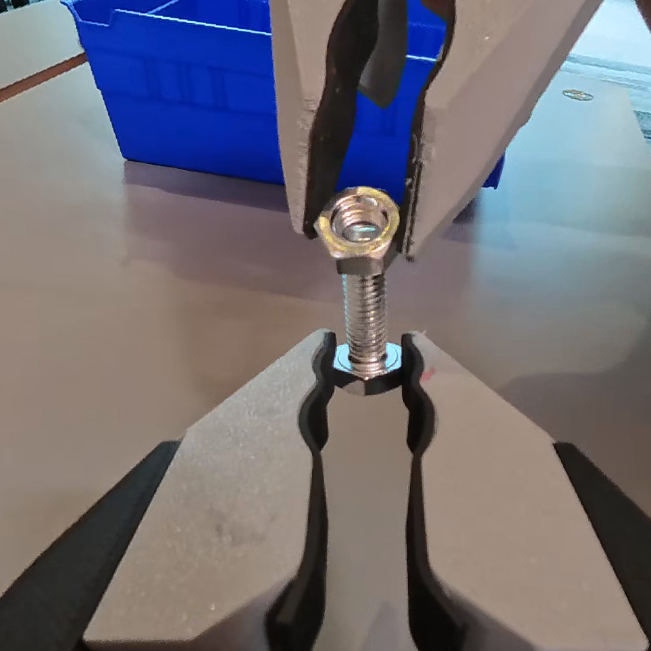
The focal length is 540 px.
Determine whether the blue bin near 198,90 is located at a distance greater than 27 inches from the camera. no
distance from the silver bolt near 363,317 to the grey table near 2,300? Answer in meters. 0.262 meters
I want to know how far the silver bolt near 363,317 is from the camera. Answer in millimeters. 123 millimeters
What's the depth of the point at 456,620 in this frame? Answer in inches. 2.5 inches
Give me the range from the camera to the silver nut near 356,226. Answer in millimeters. 113 millimeters
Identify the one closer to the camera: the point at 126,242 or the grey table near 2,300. the grey table near 2,300
